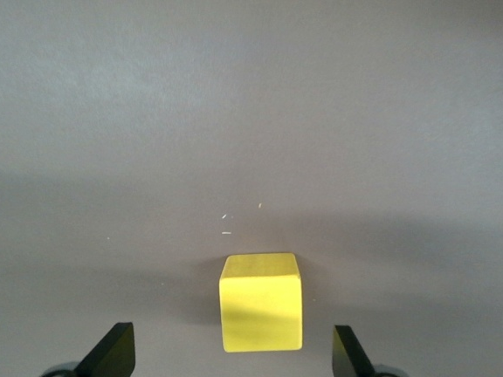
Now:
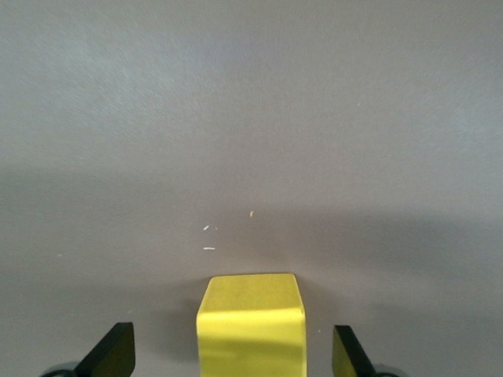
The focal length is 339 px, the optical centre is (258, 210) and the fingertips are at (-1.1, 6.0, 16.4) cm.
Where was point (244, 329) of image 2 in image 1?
[254, 290]
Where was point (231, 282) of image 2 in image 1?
[244, 258]
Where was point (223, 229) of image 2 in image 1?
[238, 218]
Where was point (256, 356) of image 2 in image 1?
[263, 313]
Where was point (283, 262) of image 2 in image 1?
[285, 244]
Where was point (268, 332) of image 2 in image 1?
[273, 293]
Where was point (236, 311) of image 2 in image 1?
[249, 276]
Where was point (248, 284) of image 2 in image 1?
[257, 260]
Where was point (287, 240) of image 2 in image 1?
[288, 226]
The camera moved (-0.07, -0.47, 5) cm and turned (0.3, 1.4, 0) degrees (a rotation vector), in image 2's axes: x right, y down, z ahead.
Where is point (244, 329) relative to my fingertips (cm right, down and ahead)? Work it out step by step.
In image 1: (254, 290)
Lens distortion: small
Without the rotation = (254, 290) rotated by (-0.3, -1.4, 0) degrees = (246, 292)
Parallax in y = 292 - 329 = -37 px
Pixels from centre = 292 - 210 = 82 px
Depth = (focal length × move down - pixels from centre × move ahead) / parallax = (339 × (-0.47) - 82 × 5) / (-37) = (-159.33 - 410) / (-37) = -569.33 / (-37) = 15.4 cm
Right of the camera = (x - centre x) × depth / focal length = (244 - 258) × 15.4 / 339 = -0.6 cm
Down from the camera = (y - centre y) × depth / focal length = (329 - 210) × 15.4 / 339 = 5.4 cm
From the fingertips = (right, down, depth) - fingertips = (-0.6, 5.4, 15.4) - (-1.1, 6.0, 16.4) = (0.5, -0.6, -1.0) cm
Is that point where the fingertips would close? yes
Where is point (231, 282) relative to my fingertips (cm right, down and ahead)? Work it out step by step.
In image 1: (244, 258)
Lens distortion: small
Without the rotation = (244, 258) rotated by (-0.3, -1.4, 0) degrees = (236, 260)
Parallax in y = 260 - 282 = -22 px
Pixels from centre = 260 - 210 = 50 px
Depth = (focal length × move down - pixels from centre × move ahead) / parallax = (339 × (-0.47) - 50 × 5) / (-22) = (-159.33 - 250) / (-22) = -409.33 / (-22) = 18.6 cm
Right of the camera = (x - centre x) × depth / focal length = (231 - 258) × 18.6 / 339 = -1.5 cm
Down from the camera = (y - centre y) × depth / focal length = (282 - 210) × 18.6 / 339 = 4.0 cm
From the fingertips = (right, down, depth) - fingertips = (-1.5, 4.0, 18.6) - (-1.1, 6.0, 16.4) = (-0.4, -2.0, 2.2) cm
Is that point where the fingertips would close? no
